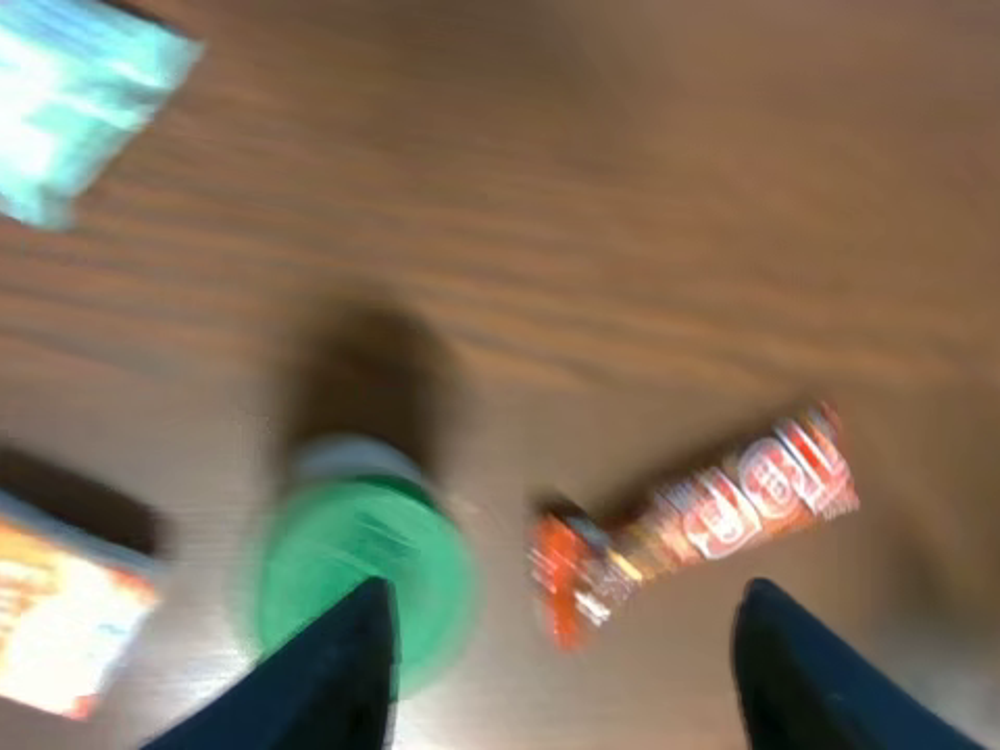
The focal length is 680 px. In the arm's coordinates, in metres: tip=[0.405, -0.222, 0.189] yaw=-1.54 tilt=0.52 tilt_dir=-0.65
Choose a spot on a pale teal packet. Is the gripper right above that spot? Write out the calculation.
Pale teal packet: at (23, 105)
Going straight down, the gripper lands at: (394, 429)
Gap right in the picture ≈ -0.124 m
Gap up in the picture ≈ 0.116 m
Picture right, in the arm's axes = (cos(yaw), sin(yaw)) = (cos(-1.54), sin(-1.54)) = (0.031, -1.000)
Picture up, in the arm's axes = (-sin(yaw), cos(yaw)) = (1.000, 0.031)
Move = gap right * picture right + gap up * picture up = -0.124 * (0.031, -1.000) + 0.116 * (1.000, 0.031) = (0.112, 0.128) m
Target = tip + move = (0.405, -0.222) + (0.112, 0.128) = (0.517, -0.094) m
Distance to move = sqrt(0.112^2 + 0.128^2) = 0.170 m
Lined up (within 0.02 m)? 0.170 >= 0.02, so no
